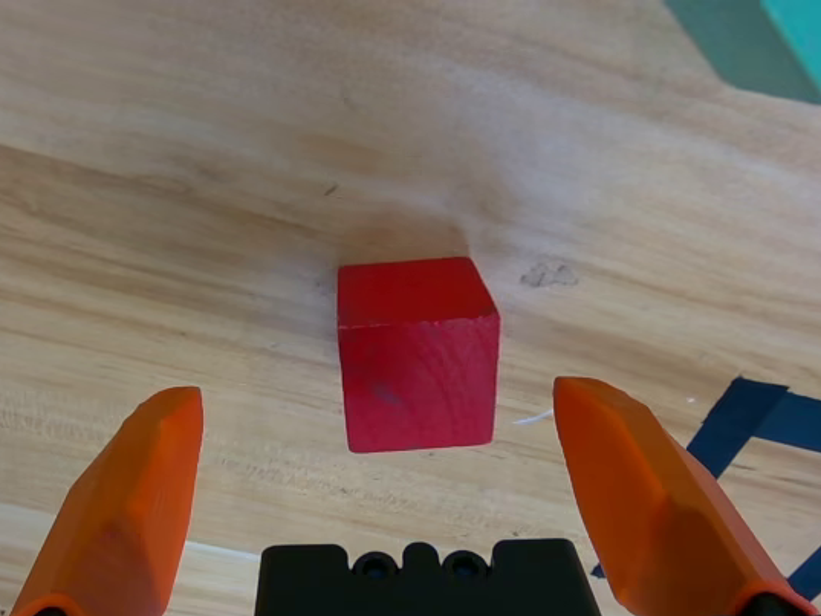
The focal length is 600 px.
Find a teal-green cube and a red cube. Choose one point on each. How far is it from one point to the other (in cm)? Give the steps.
Teal-green cube: pixel (757, 43), depth ≈ 12.5 cm
Red cube: pixel (416, 372), depth ≈ 15.3 cm
Offset across the image ≈ 9.7 cm
Depth offset = 15.3 − 12.5 = 2.8 cm
Straight-line distance = √(offset across the image² + depth offset²) = √(9.7² + 2.8²) = 10.1 cm
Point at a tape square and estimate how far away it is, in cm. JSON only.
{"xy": [757, 444], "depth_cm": 21.6}
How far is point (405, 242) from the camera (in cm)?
17.8
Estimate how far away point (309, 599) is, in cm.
7.2
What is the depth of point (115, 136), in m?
0.162
